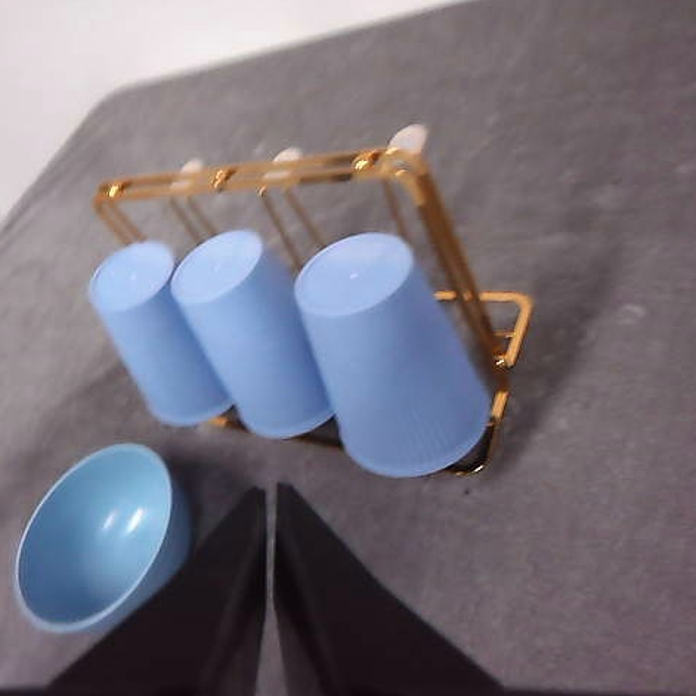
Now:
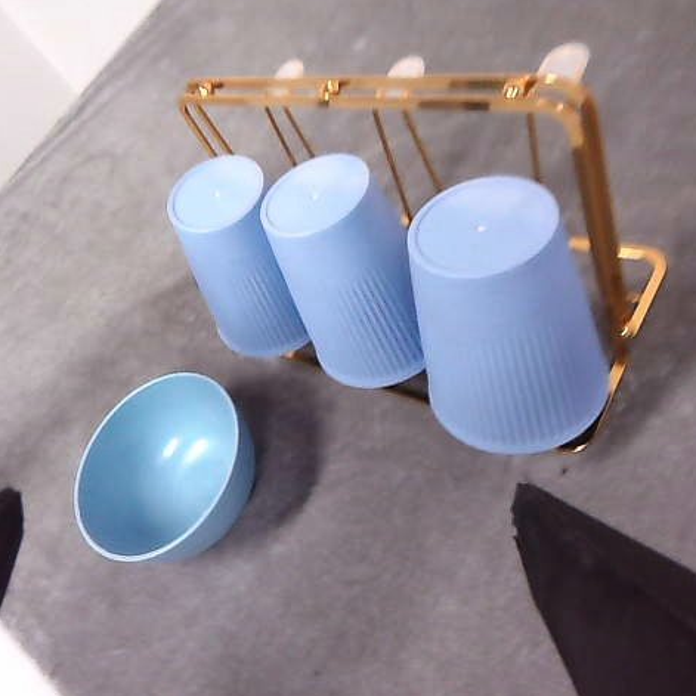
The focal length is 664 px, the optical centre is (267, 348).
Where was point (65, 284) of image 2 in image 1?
[0, 386]
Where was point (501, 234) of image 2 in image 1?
[369, 278]
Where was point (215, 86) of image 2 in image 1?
[124, 185]
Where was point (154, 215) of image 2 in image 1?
[84, 312]
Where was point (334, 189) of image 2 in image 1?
[233, 259]
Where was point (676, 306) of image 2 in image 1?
[542, 337]
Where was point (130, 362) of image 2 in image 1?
[67, 451]
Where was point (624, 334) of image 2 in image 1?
[499, 364]
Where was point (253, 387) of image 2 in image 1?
[186, 457]
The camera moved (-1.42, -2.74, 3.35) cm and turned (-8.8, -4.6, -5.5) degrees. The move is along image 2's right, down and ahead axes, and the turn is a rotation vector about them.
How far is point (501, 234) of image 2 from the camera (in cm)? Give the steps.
Match in image 1: (369, 278)
Lens distortion: small
Corrected for the turn = (369, 278) rotated by (8.8, 4.6, 5.5) degrees = (440, 184)
Shift in x = 440 − 501 = -61 px
Pixels from centre = 440 − 267 = 173 px
Depth = (focal length × move right − pixels from centre × move ahead) ÷ shift = (664 × (-1.42) − 173 × 3.35) ÷ (-61) = (-942.88 − 579.55) ÷ (-61) = -1522.43 ÷ (-61) = 25.0 cm
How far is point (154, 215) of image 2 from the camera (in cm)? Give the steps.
Match in image 1: (84, 312)
Lens distortion: small
Corrected for the turn = (84, 312) rotated by (8.8, 4.6, 5.5) degrees = (146, 195)
Shift in y = 195 − 215 = -20 px
Pixels from centre = 195 − 348 = -153 px
Depth = (focal length × move down − pixels from centre × move ahead) ÷ shift = (664 × (-2.74) − (-153) × 3.35) ÷ (-20) = (-1819.36 − (-512.55)) ÷ (-20) = -1306.81 ÷ (-20) = 65.3 cm
